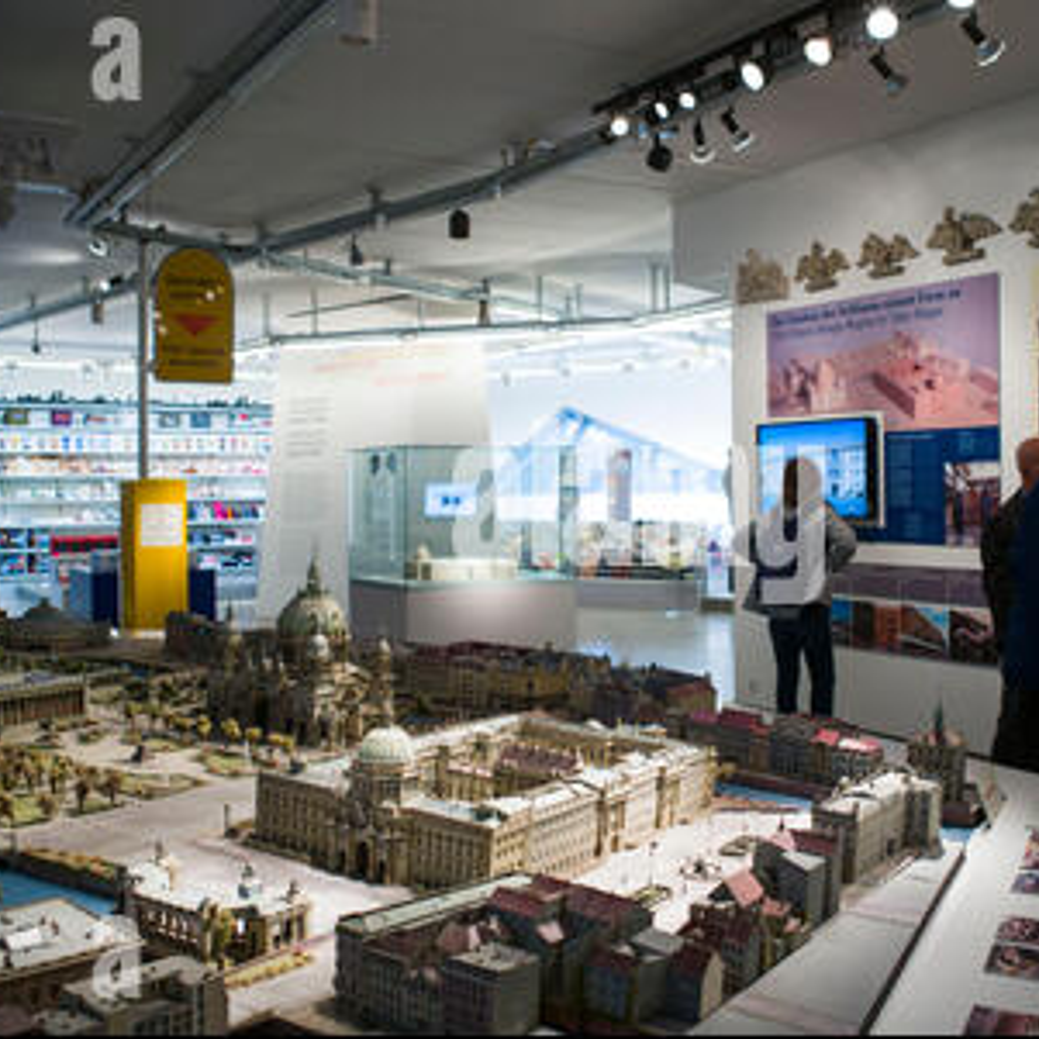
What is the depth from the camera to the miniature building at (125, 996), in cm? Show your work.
Edge pixels: (43, 1012), (229, 1010)
Physical size across the view ~ 35.6 cm
Apparent size = sqrt((229 - 43)**2 + (1012 - 1010)**2) = 186 px
Focal length ~ 1190 px
Depth = focal length * physical size / apparent size = 1190 * 35.6 / 186 = 227.8 cm
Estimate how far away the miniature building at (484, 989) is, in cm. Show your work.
Edge pixels: (441, 988), (541, 988)
Physical size across the view ~ 20.3 cm
Apparent size = 541 - 441 = 100 px
Depth = focal length * physical size / apparent size = 1190 * 20.3 / 100 = 241.6 cm
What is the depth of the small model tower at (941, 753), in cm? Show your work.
Edge pixels: (943, 709), (943, 800)
Physical size across the view ~ 32.4 cm
Apparent size = 800 - 709 = 91 px
Depth = focal length * physical size / apparent size = 1190 * 32.4 / 91 = 423.7 cm
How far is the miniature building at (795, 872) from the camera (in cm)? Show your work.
Edge pixels: (806, 831), (806, 923)
Physical size across the view ~ 23.7 cm
Apparent size = 923 - 831 = 92 px
Depth = focal length * physical size / apparent size = 1190 * 23.7 / 92 = 306.6 cm
